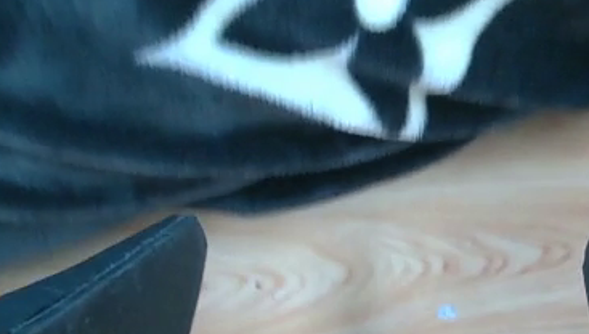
camera depth of the point at x=302, y=100 ... 23 cm.
the point at x=509, y=183 depth estimate ... 32 cm.
distance from camera to the point at x=58, y=69 ... 22 cm.
dist the point at x=153, y=289 to the point at x=58, y=69 ... 11 cm.
